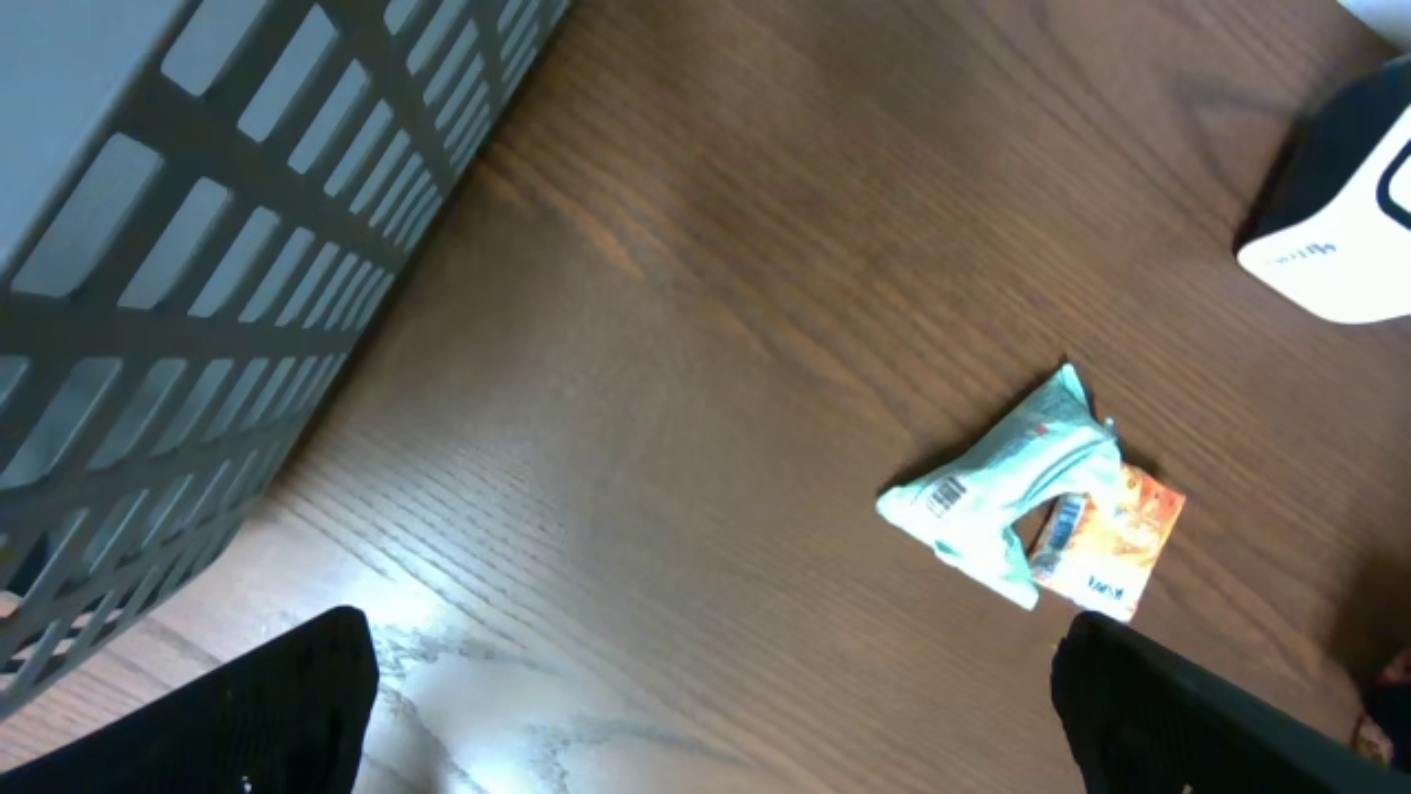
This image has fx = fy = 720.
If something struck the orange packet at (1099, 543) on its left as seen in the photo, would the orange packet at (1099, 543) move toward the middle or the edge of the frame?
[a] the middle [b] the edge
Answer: [b]
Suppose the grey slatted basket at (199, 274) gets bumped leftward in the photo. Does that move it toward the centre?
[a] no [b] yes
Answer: [a]
